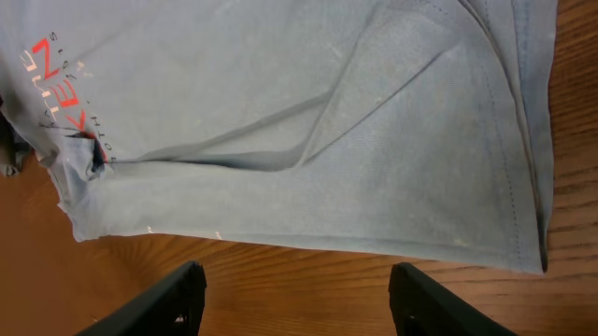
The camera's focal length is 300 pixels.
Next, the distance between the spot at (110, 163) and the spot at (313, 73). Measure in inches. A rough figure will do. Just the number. 13
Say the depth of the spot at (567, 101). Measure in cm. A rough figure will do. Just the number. 13
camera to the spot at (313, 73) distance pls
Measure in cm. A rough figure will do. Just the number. 19
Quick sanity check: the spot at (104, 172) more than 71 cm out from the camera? no
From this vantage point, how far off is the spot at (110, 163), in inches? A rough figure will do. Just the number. 16
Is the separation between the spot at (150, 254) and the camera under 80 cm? yes
